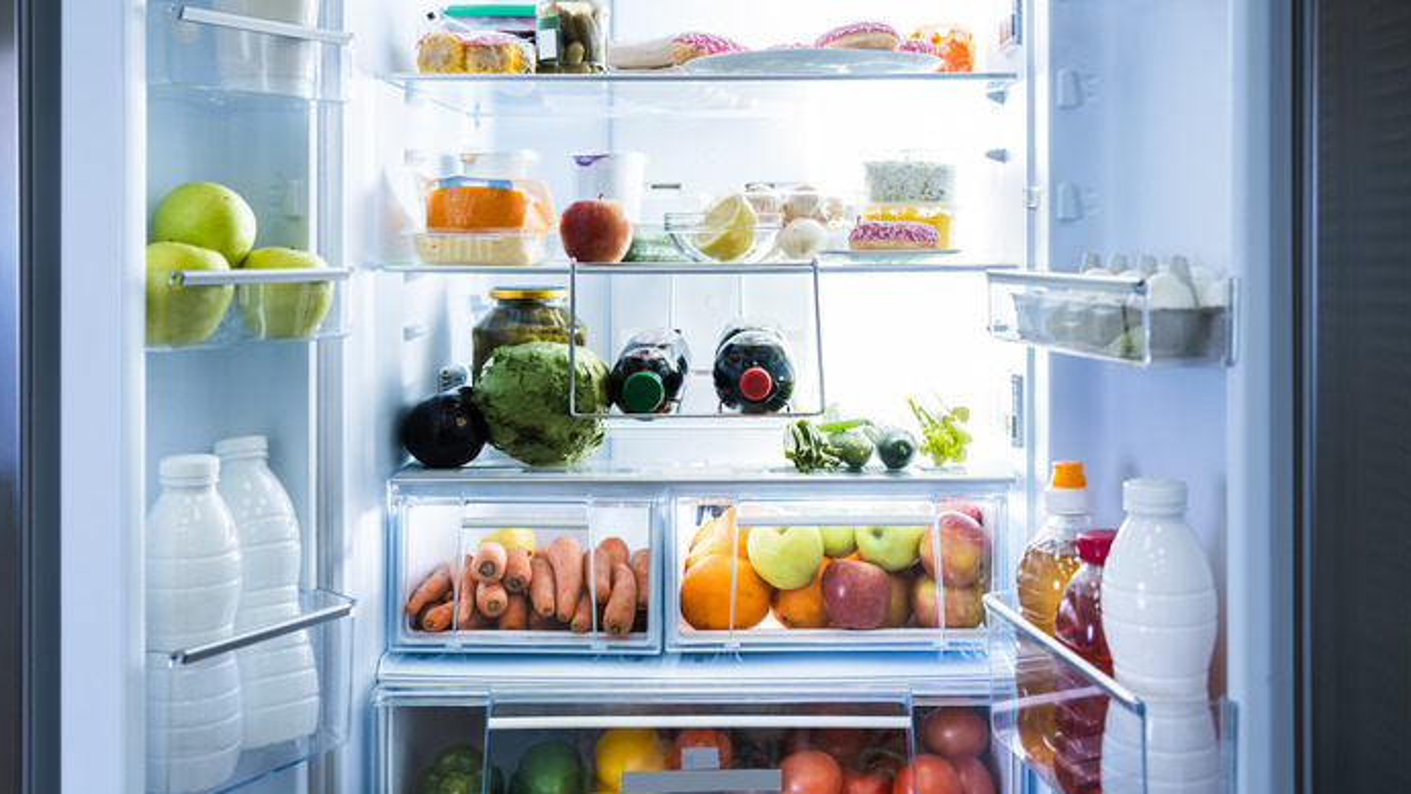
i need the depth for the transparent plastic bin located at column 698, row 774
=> 2.05m
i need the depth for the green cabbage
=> 2.12m
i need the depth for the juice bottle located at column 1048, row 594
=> 1.81m
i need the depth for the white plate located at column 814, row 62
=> 2.07m
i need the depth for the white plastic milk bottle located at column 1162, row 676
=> 1.60m
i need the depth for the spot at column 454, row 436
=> 2.15m
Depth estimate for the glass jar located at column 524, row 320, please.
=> 2.23m
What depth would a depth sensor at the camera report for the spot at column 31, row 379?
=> 1.59m
